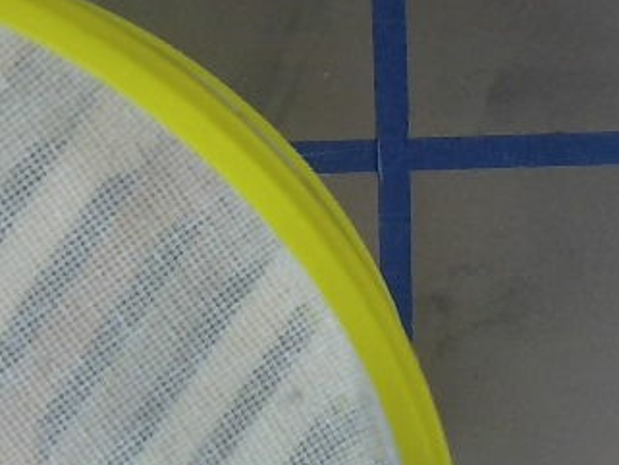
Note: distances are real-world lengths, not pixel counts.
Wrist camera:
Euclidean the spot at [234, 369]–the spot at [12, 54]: 7 cm.
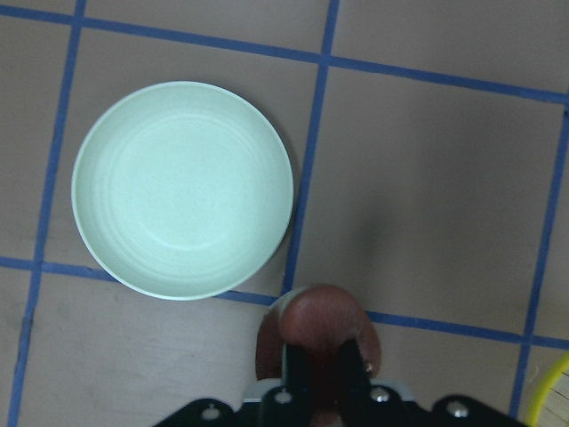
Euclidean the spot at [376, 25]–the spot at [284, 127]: 13 cm.
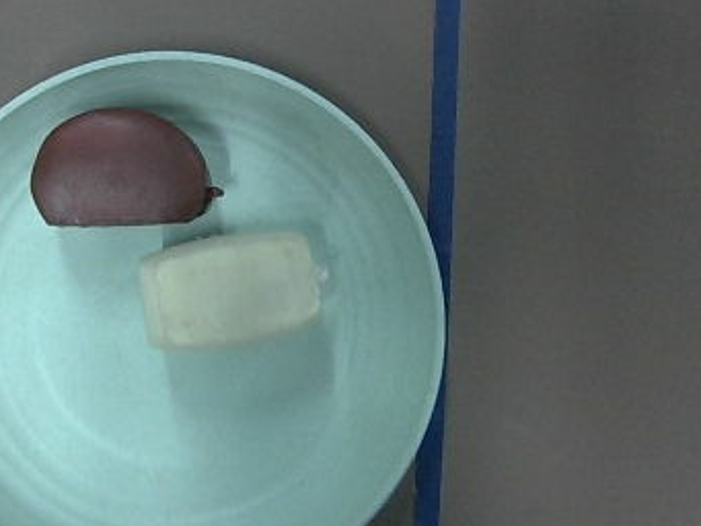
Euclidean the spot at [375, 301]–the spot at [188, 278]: 8 cm.
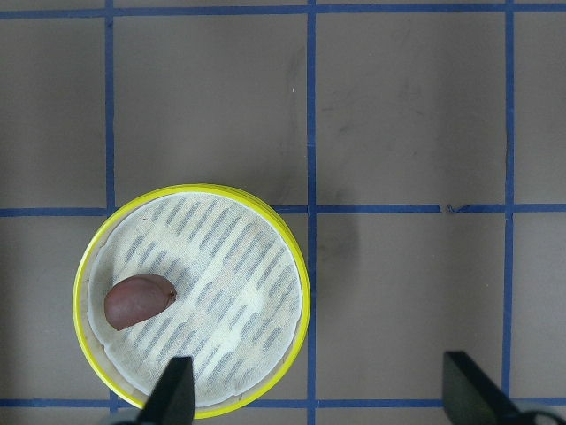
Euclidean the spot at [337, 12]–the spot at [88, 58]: 30 cm.
